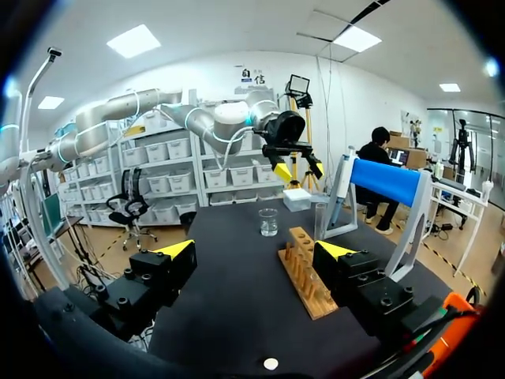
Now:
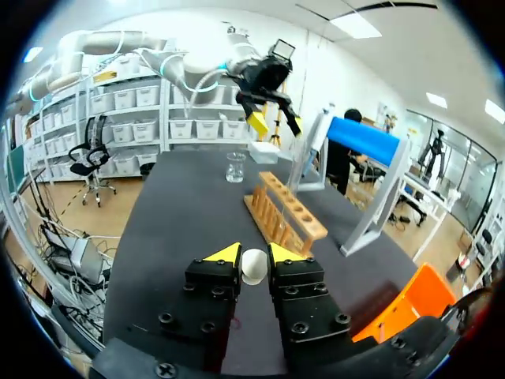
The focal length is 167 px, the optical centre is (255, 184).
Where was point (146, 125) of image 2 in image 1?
[181, 177]
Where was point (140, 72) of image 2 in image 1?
[167, 125]
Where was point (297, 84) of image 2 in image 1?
[320, 116]
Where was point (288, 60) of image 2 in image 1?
[306, 93]
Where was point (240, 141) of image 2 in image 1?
[276, 183]
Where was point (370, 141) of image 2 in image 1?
[392, 182]
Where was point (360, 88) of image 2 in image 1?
[379, 103]
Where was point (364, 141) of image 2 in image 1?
[387, 183]
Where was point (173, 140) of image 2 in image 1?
[210, 190]
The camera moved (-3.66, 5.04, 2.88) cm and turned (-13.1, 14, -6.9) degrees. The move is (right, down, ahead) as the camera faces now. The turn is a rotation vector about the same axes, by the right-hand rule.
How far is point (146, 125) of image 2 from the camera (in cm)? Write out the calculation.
In image 1: (181, 177)
Lens distortion: too large to triangulate
Estimated depth ≈ 149.3 cm
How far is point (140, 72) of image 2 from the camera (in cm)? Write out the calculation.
In image 1: (167, 125)
Lens distortion: too large to triangulate
Estimated depth ≈ 122.8 cm
